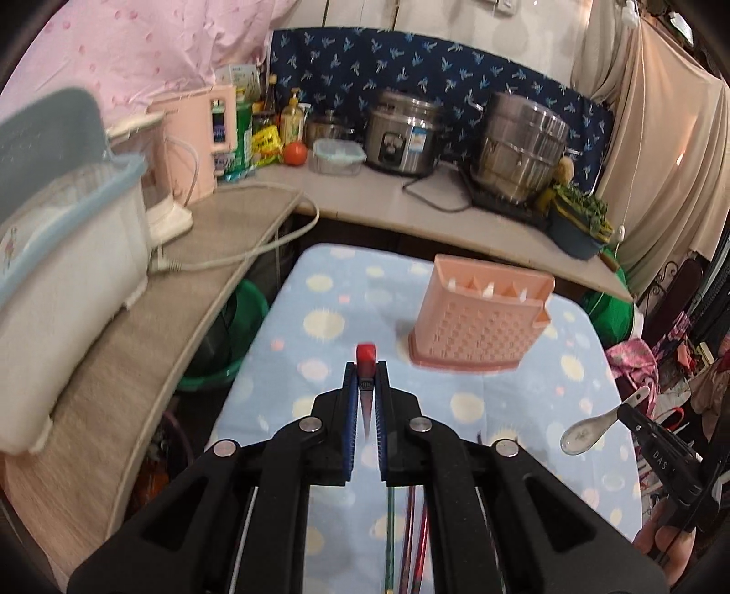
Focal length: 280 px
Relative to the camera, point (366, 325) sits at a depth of 42.7 cm.
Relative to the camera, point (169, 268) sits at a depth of 33.5 cm.
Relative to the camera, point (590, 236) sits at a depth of 60.3 cm.
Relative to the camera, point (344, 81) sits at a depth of 85.4 cm.
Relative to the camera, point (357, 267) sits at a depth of 52.7 cm.
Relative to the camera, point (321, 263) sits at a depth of 52.4 cm.
